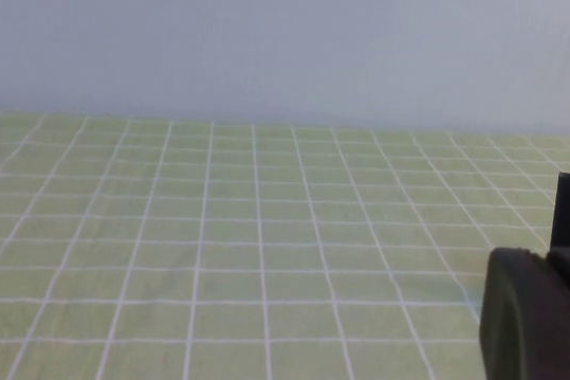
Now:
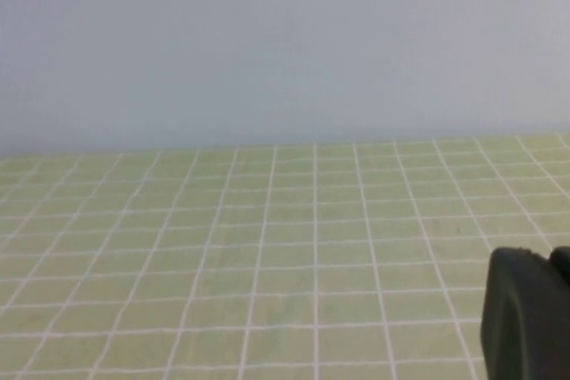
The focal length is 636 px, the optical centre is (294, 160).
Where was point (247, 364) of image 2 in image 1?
[116, 338]
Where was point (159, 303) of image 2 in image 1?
[24, 271]
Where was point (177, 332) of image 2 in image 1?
[41, 303]
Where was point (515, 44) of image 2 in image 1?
[416, 42]
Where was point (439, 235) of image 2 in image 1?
[327, 219]
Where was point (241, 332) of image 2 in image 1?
[112, 306]
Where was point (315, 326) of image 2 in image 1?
[193, 302]
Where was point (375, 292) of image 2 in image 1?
[259, 271]
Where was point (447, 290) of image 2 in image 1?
[329, 272]
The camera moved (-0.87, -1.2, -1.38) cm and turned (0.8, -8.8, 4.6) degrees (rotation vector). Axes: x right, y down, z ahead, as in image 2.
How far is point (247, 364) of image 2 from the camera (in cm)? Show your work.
In image 1: (116, 338)
Lens distortion: small
With the camera's turn undone = (116, 338) rotated by (-0.8, 8.8, -4.6) degrees = (232, 352)
Shift in x = 232 − 247 = -15 px
Pixels from centre = 232 − 294 = -62 px
Depth = (focal length × move right − pixels from centre × move ahead) ÷ shift = (636 × (-0.87) − (-62) × (-1.38)) ÷ (-15) = (-553.32 − 85.56) ÷ (-15) = -638.88 ÷ (-15) = 42.6 cm
